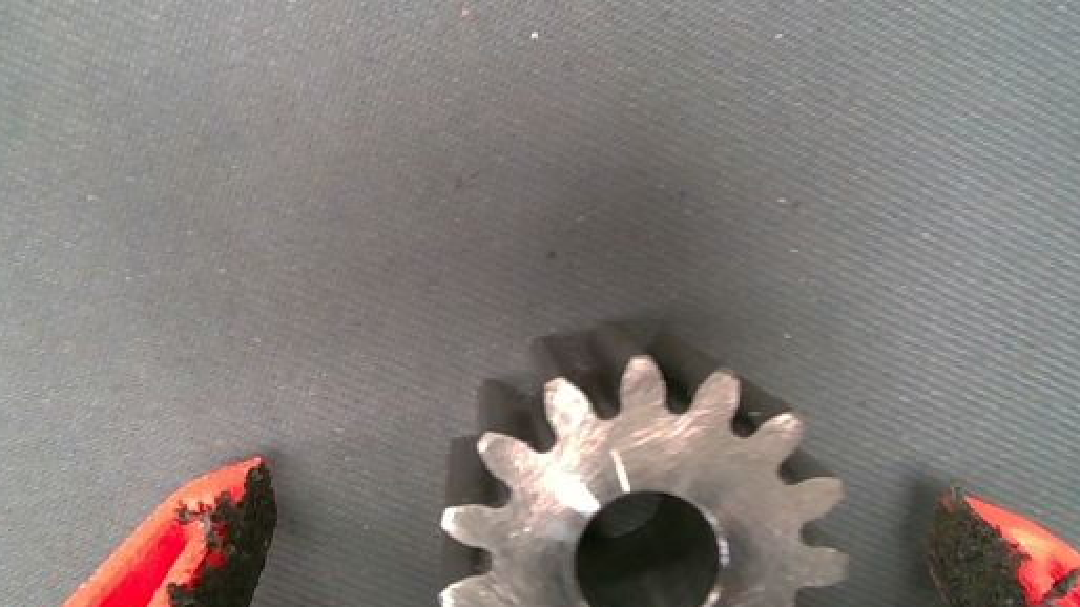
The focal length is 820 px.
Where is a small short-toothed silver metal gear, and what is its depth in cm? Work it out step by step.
Position in the image: (688, 454)
Edge pixels: (490, 554), (841, 554)
Size in pixels = 841 − 490 = 351 px
True size ≈ 3.6 cm
Depth = focal length × true size ÷ size in pixels = 820 × 3.6 ÷ 351 = 8.4 cm
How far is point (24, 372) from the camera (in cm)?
10.2
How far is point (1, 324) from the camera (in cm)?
10.1
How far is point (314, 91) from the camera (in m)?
0.10
